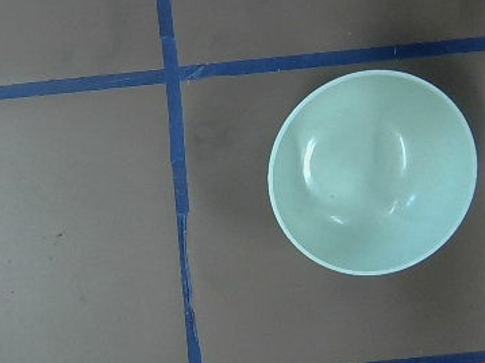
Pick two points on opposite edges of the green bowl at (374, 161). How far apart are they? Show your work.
Physical size: about 13.5 cm
Edges: (372, 70), (372, 274)
Apparent size = 274 - 70 = 204 px
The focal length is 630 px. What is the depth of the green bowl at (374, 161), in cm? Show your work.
Depth = focal length * physical size / apparent size = 630 * 13.5 / 204 = 41.7 cm
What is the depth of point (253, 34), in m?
0.445
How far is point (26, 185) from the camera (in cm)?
46.5
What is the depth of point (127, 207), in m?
0.468
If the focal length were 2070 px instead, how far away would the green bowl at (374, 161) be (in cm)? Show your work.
Depth = focal length * physical size / apparent size = 2070 * 13.5 / 204 = 137.0 cm
